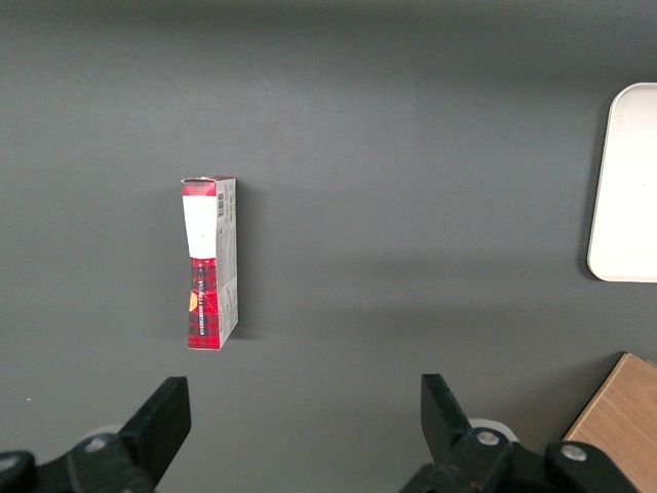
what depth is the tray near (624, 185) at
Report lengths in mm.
529mm
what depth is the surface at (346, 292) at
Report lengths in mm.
554mm
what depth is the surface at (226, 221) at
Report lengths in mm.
481mm
